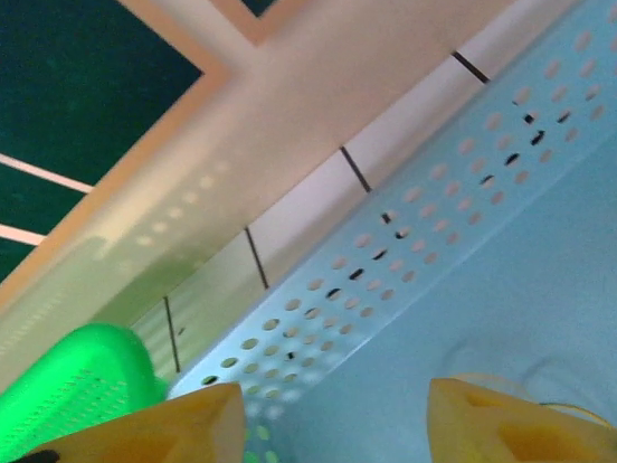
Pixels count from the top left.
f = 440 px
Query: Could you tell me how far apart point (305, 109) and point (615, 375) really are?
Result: 8.8 in.
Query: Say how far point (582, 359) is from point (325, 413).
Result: 5.3 in.
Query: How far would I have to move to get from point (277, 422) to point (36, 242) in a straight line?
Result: 7.9 in.
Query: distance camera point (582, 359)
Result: 7.2 in.
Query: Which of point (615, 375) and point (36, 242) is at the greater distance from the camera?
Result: Point (36, 242).
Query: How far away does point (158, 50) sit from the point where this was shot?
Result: 9.4 in.
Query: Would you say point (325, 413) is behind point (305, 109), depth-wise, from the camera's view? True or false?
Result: False.
